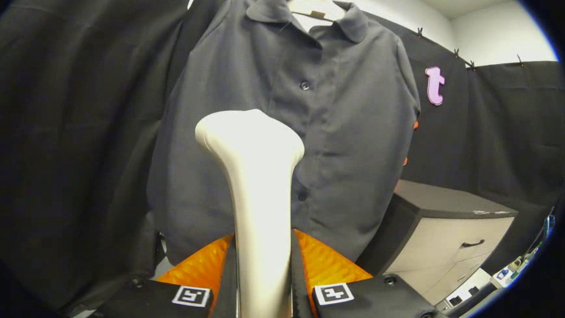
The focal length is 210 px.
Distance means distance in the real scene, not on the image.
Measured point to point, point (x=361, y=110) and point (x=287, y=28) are 22.8 cm apart.
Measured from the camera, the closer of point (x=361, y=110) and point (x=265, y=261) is point (x=265, y=261).
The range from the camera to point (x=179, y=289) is 6.2 cm.
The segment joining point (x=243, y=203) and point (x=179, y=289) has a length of 7.2 cm.
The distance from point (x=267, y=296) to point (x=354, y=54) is 43.8 cm.
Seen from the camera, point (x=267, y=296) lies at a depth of 8.9 cm.
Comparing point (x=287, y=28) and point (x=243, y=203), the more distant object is point (x=287, y=28).
